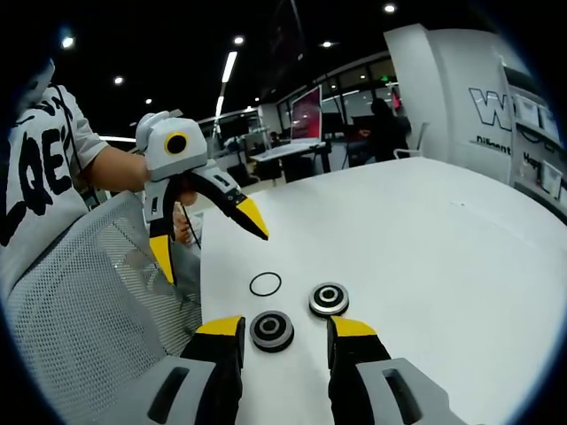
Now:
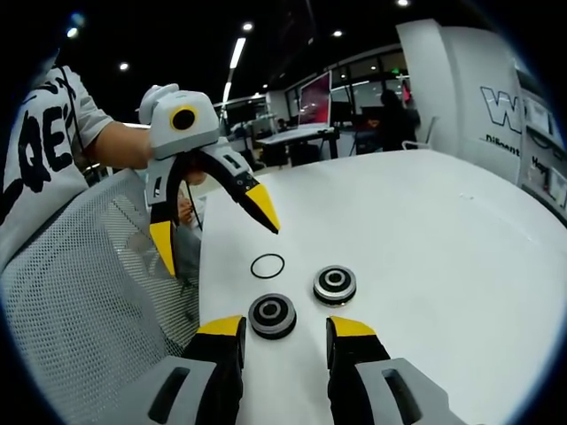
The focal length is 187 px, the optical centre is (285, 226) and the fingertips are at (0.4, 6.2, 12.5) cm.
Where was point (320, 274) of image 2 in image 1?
[314, 291]
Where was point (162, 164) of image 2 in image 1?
[158, 185]
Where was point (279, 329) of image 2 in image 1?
[278, 343]
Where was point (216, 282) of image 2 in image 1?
[217, 299]
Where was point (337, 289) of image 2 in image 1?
[330, 304]
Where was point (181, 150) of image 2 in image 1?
[174, 173]
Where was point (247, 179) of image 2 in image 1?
[236, 194]
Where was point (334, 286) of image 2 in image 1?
[328, 302]
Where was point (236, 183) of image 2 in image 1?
[226, 199]
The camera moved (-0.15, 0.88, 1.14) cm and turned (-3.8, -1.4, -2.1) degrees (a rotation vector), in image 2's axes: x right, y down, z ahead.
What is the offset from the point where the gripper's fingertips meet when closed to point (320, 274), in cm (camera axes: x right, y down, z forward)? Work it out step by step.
Match in image 1: (314, 291)
Lens distortion: small
Without the rotation = (314, 291) rotated by (3.8, 1.4, 2.1) degrees = (316, 279)
Shift in y = 279 − 274 = 5 px, too small to triangulate
Depth ≈ 18.2 cm
Right of the camera ≈ 3.5 cm
Down from the camera ≈ 4.9 cm
Offset = (right, down, depth) − fingertips = (3.5, 4.9, 18.2) − (0.4, 6.2, 12.5) = (3.1, -1.3, 5.7) cm
Between the fingers? no
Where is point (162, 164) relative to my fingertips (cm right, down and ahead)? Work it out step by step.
Match in image 1: (158, 185)
Lens distortion: too large to triangulate
Depth ≈ 16.0 cm
Right of the camera ≈ -13.0 cm
Down from the camera ≈ -6.6 cm
Offset = (right, down, depth) − fingertips = (-13.0, -6.6, 16.0) − (0.4, 6.2, 12.5) = (-13.4, -12.8, 3.5) cm
Between the fingers? no
